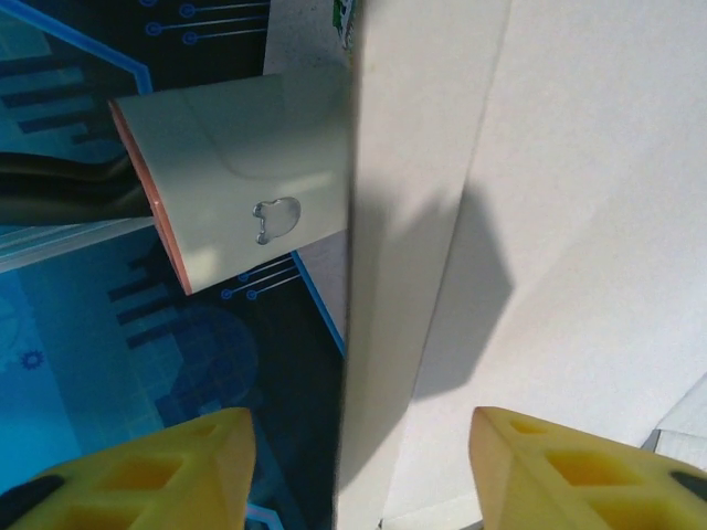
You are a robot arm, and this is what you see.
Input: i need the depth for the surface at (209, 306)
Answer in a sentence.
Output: Along the camera's viewing axis, the surface at (209, 306) is 73.4 cm out.
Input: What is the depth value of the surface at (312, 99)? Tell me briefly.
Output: The depth at the surface at (312, 99) is 35.2 cm.
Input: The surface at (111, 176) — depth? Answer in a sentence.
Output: The distance between the camera and the surface at (111, 176) comes out to 33.3 cm.
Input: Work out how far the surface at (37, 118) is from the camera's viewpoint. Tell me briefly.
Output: The surface at (37, 118) sits 51.0 cm from the camera.
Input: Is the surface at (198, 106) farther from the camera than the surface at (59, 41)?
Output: No.
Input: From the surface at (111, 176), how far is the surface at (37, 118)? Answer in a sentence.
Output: The segment joining the surface at (111, 176) and the surface at (37, 118) has a length of 28.1 cm.
